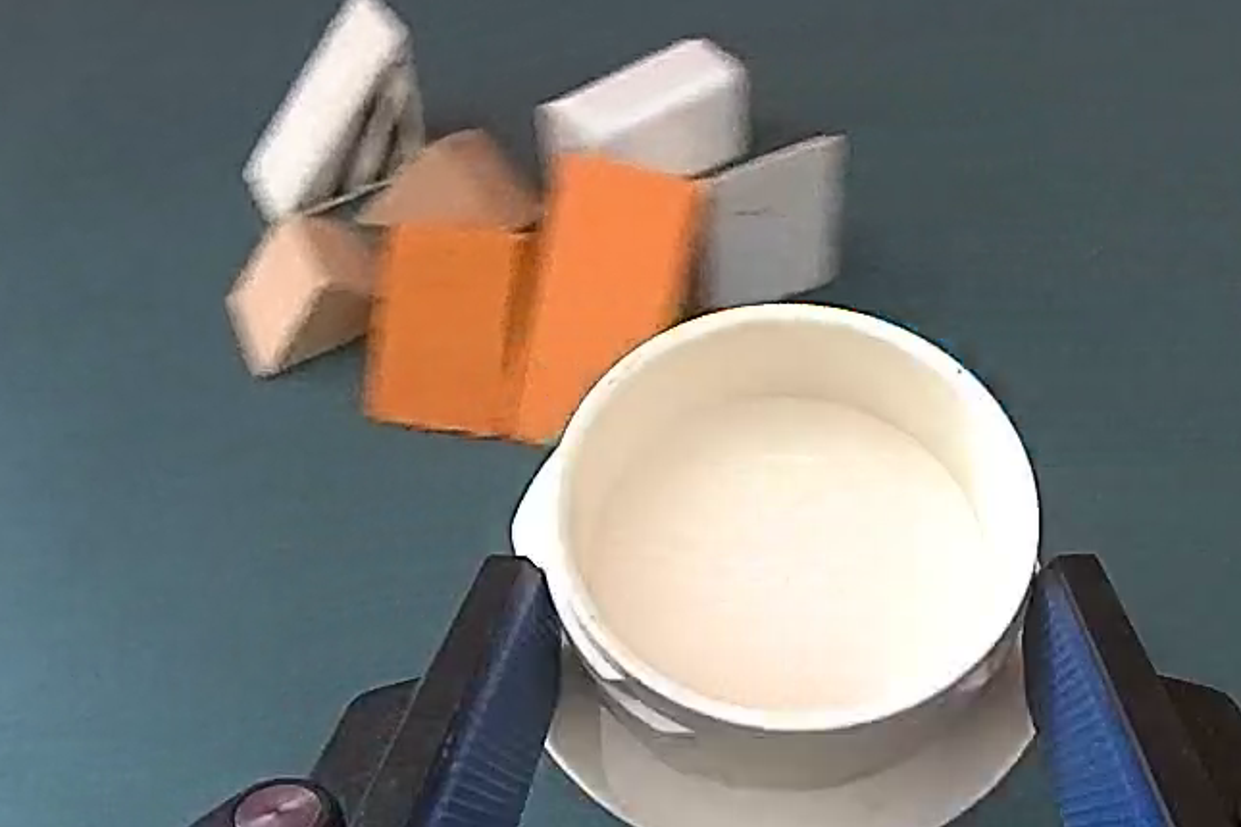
Seen from the camera, the white cup at pixel (778, 524) lies at a depth of 12.8 centimeters.
The white cup at pixel (778, 524) measures 5.1 centimeters across.
